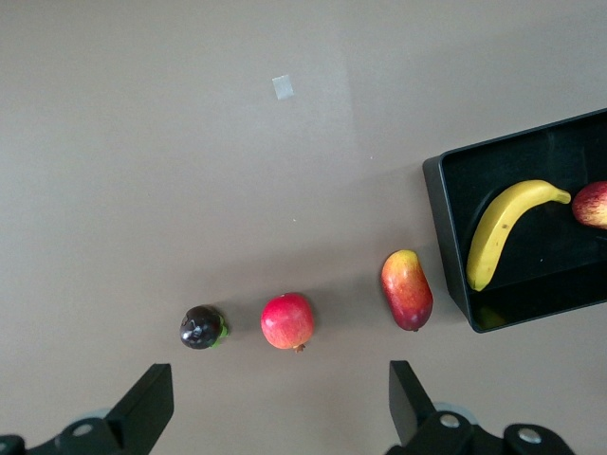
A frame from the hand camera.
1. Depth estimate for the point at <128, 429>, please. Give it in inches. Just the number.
5
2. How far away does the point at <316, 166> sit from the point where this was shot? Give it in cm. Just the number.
53
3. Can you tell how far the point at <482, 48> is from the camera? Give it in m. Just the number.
0.51
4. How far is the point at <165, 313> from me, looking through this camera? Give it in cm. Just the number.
58
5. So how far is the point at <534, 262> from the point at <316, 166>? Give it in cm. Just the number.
37
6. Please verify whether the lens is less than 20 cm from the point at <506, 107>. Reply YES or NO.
NO
